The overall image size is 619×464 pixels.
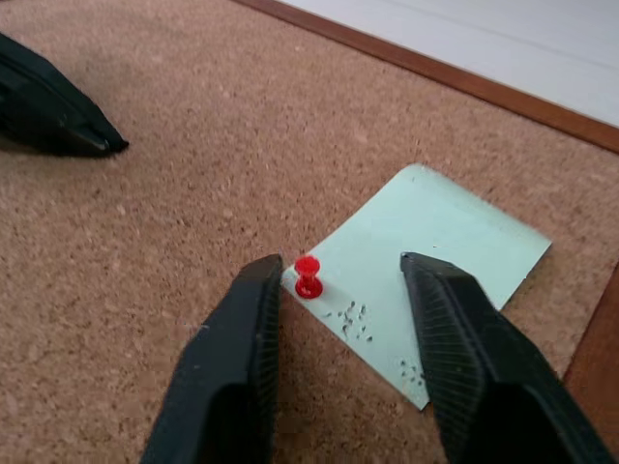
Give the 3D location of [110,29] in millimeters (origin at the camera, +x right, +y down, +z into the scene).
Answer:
(-113, -118, 220)

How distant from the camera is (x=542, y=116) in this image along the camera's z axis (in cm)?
16.3

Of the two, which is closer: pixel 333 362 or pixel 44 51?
pixel 333 362

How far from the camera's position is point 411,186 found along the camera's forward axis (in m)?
0.134

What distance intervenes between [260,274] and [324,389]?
1.25 inches

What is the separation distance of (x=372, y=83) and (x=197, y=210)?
4.28 inches

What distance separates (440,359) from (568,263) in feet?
0.226

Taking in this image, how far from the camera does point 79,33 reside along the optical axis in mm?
215

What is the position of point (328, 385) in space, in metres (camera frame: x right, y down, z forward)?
(0.006, 0.036, 0.090)

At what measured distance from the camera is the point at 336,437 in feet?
0.272

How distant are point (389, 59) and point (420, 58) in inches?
0.63

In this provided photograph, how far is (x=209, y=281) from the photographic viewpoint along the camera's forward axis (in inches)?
4.26

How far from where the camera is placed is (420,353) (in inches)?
3.66

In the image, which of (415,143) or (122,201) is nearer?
(122,201)

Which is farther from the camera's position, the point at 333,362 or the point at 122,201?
the point at 122,201

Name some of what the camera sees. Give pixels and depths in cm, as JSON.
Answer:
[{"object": "green note", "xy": [447, 218], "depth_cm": 12.4}, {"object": "red pushpin", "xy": [307, 275], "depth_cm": 9.8}]

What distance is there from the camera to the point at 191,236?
119 mm

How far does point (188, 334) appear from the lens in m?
0.098
